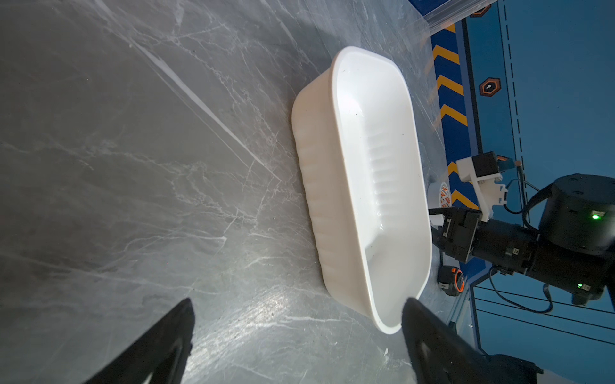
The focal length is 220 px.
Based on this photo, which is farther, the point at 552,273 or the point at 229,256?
the point at 552,273

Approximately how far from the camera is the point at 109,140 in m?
0.123

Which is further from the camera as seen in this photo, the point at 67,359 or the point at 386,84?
the point at 386,84

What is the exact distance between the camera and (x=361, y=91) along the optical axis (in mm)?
273

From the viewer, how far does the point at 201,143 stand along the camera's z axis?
15.8 cm

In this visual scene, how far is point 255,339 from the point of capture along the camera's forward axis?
0.569 feet

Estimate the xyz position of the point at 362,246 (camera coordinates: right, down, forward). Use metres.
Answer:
(0.048, 0.043, 0.172)

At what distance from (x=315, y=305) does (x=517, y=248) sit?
27.8cm

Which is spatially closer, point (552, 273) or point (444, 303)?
point (552, 273)

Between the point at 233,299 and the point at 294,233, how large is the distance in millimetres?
74

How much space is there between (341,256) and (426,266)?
154mm

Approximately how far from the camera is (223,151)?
16.8 centimetres

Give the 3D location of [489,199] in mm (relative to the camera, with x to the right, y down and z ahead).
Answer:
(278, 15, 318)

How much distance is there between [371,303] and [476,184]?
10.32 inches

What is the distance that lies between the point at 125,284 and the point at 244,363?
104mm

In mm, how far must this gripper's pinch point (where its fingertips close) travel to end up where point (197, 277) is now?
90

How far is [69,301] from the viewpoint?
0.354 feet

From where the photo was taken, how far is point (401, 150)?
0.288 meters

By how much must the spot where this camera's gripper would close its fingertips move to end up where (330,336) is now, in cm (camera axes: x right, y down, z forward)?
(3.1, 9.8, 13.7)

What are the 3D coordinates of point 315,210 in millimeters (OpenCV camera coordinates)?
(13, 20, 210)

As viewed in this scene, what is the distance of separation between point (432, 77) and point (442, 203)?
0.326 m

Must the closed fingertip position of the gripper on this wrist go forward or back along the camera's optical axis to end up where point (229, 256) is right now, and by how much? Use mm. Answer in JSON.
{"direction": "forward", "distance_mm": 71}

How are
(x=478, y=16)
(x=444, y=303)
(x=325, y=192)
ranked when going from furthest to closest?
(x=478, y=16), (x=444, y=303), (x=325, y=192)

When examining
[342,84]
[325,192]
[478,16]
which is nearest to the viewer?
[325,192]

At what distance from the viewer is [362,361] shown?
0.266 meters

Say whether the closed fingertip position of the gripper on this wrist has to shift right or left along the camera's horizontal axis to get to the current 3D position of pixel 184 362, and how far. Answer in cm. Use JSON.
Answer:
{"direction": "left", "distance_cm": 4.5}

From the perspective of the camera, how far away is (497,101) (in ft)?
1.973
